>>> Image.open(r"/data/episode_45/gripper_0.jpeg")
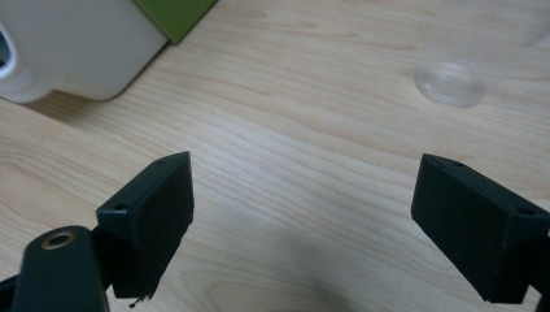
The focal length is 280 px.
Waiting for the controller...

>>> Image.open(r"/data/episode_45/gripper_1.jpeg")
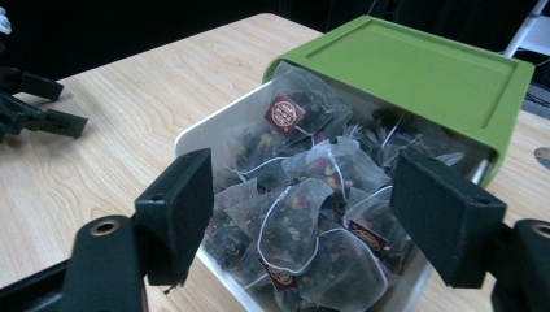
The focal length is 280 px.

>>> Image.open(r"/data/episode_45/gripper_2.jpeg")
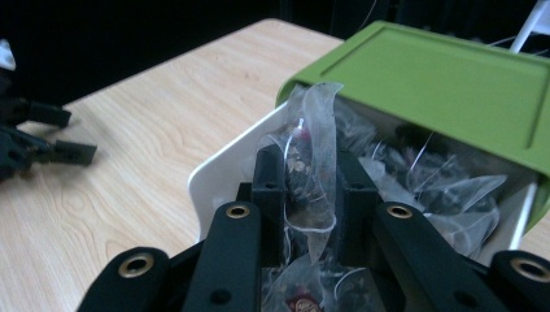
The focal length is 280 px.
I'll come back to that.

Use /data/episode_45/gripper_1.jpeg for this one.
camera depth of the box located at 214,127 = 17.4cm.
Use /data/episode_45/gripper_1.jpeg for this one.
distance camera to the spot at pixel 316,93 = 17.3cm.
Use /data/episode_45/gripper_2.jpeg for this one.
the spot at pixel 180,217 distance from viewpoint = 26.0cm.
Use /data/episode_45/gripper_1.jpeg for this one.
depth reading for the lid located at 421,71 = 19.5cm.
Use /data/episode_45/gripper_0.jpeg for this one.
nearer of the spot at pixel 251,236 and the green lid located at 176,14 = The spot at pixel 251,236.
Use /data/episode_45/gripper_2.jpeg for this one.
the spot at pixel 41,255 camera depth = 23.8cm.
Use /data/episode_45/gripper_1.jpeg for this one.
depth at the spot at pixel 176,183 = 7.5cm.
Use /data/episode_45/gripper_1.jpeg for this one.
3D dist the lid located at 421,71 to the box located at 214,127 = 14.6cm.
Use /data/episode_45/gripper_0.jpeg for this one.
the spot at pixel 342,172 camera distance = 16.8cm.
